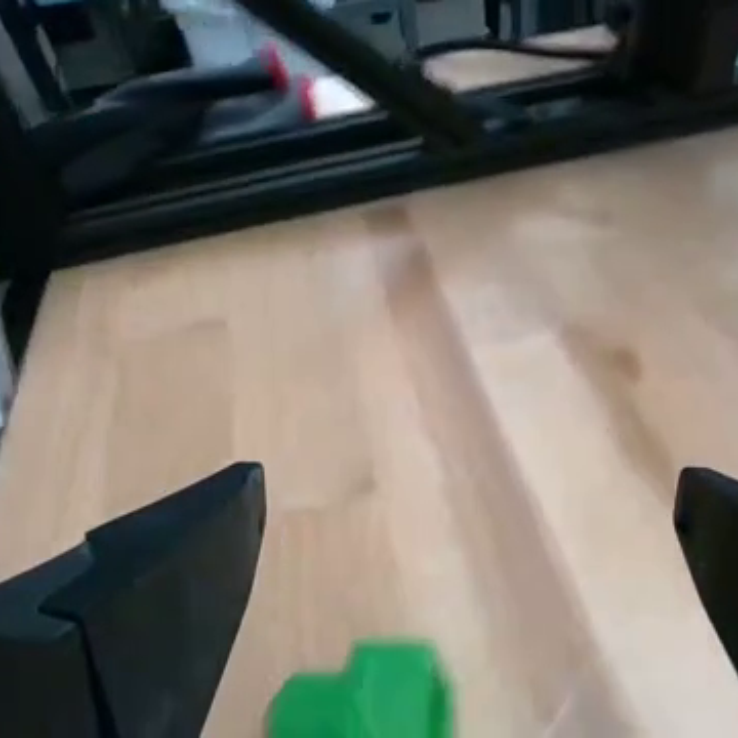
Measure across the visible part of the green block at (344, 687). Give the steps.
Physical span ≈ 3.9 cm
Opposite edges: (281, 687), (449, 687)
Apparent span = 449 - 281 = 168 px
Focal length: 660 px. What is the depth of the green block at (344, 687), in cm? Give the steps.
Distance = focal length × physical span / apparent span = 660 × 3.9 / 168 = 15.3 cm
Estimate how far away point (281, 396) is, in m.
0.259
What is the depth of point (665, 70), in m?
0.361
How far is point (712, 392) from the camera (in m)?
0.236
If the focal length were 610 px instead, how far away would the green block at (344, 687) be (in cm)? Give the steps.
Distance = focal length × physical span / apparent span = 610 × 3.9 / 168 = 14.2 cm
